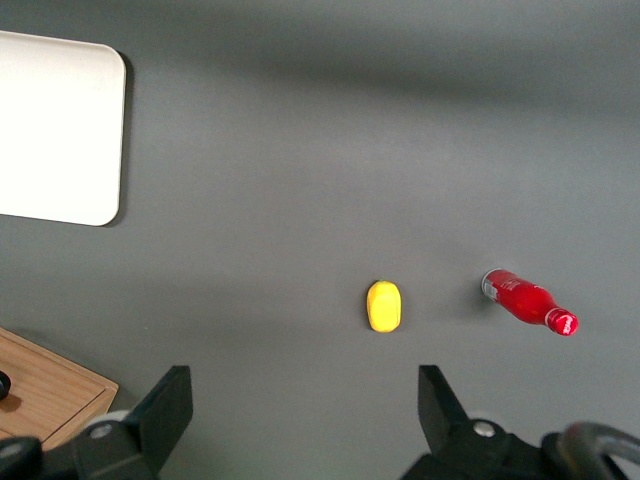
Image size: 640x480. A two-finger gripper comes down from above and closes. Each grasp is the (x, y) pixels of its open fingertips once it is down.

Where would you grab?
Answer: [[523, 331], [575, 294]]

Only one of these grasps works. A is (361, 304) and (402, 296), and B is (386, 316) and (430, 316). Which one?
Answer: A

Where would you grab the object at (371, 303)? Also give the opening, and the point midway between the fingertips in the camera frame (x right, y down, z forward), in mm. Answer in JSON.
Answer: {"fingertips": [[359, 304], [404, 303]], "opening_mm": 70, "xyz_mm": [89, 99, 604]}

